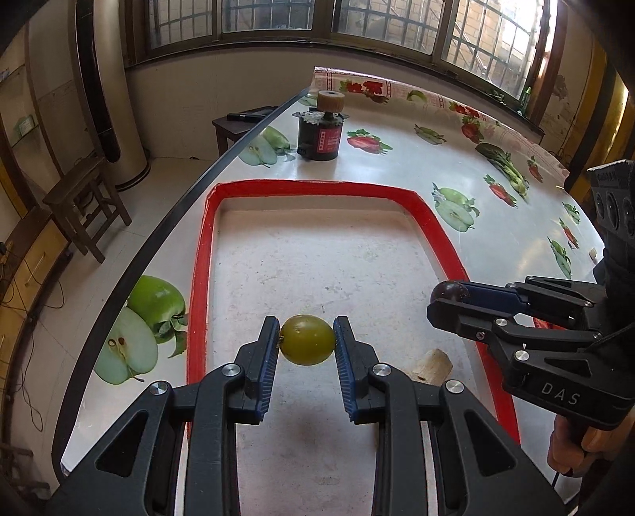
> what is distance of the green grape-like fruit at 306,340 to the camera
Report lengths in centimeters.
Approximately 11cm
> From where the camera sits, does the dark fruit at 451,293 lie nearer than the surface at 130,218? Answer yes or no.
Yes
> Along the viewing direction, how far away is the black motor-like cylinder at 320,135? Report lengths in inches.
Approximately 11in
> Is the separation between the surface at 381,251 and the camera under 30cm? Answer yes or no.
Yes
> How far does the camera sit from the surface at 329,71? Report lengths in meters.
Approximately 0.39m
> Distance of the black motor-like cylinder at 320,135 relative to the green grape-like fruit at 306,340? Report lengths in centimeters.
Approximately 26cm
